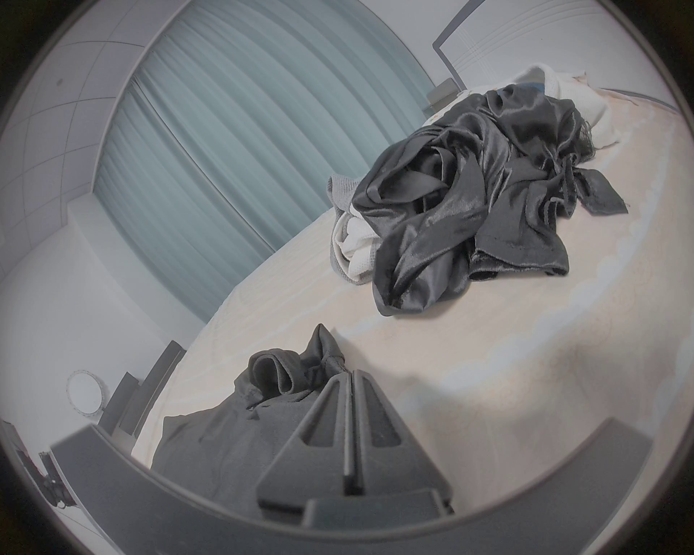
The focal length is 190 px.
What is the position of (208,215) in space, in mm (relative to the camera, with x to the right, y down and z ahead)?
(-1200, -541, 1355)

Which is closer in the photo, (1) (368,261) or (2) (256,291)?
(1) (368,261)

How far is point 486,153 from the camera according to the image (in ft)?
0.399

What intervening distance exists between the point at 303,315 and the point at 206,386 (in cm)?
29.0

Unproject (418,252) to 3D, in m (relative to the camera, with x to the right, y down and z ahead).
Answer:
(0.049, -0.017, 0.122)

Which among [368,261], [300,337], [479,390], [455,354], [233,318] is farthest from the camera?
[233,318]

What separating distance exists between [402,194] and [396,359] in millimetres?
120

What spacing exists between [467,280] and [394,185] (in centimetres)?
8.9

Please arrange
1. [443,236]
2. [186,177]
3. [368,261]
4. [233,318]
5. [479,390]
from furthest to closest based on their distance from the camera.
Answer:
[186,177]
[233,318]
[368,261]
[443,236]
[479,390]

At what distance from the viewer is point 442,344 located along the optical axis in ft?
0.346

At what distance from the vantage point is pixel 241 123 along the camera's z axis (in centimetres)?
98.3

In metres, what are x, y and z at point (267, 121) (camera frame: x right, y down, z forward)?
(-0.544, -1.067, 0.994)

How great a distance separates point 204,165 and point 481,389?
6.073ft

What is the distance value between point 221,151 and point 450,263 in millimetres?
1690

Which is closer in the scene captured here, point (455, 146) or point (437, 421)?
point (437, 421)

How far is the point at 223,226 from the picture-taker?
4.660ft

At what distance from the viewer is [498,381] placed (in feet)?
0.227

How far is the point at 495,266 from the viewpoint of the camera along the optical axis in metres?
0.098

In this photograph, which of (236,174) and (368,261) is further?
(236,174)

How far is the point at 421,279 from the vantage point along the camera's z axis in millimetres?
121

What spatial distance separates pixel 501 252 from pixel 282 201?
57.46 inches

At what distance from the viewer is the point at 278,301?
14.70 inches

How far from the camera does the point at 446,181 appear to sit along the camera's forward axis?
13.4 cm
